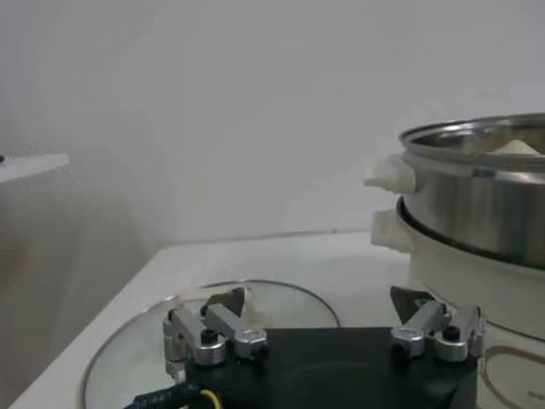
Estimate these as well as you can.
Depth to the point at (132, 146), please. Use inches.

Roughly 28.1 in.

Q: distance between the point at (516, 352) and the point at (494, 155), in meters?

Roughly 0.145 m.

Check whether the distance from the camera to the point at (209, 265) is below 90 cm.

Yep.

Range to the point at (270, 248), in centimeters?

Roughly 68.0 cm.

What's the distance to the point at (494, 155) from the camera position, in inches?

Roughly 8.8 in.

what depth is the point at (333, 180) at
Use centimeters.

Roughly 69.4 cm.

